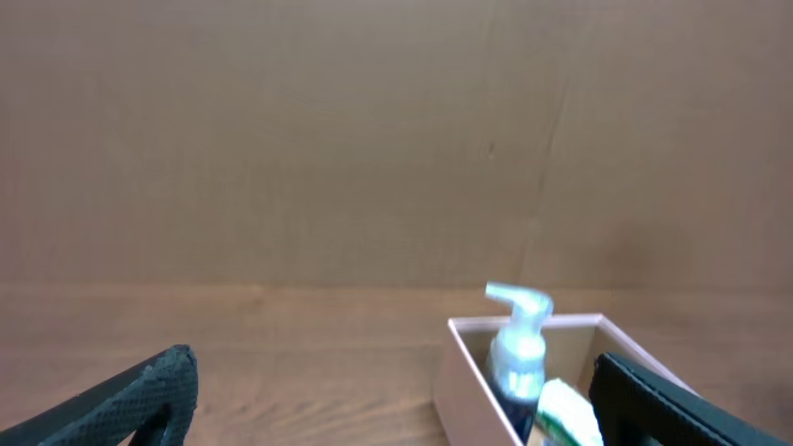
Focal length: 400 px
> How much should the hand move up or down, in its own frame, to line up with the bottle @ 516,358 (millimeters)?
In the gripper's frame, the vertical correction needed to align with the bottle @ 516,358 is 175mm down.
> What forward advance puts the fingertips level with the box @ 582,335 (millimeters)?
For the fingertips to be even with the box @ 582,335, the arm must advance 280mm.
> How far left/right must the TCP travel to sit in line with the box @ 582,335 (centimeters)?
Laterally, the box @ 582,335 lies away from the gripper tips by 20.8cm to the right.
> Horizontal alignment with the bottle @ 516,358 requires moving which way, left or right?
Compared with the jaws, the bottle @ 516,358 is off to the right.
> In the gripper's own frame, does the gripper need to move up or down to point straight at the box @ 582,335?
In the end effector's frame, pointing straight at the box @ 582,335 requires the gripper to move down.
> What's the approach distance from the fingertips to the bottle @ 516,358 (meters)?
The remaining forward travel before the fingers are even with the bottle @ 516,358 is 0.180m.
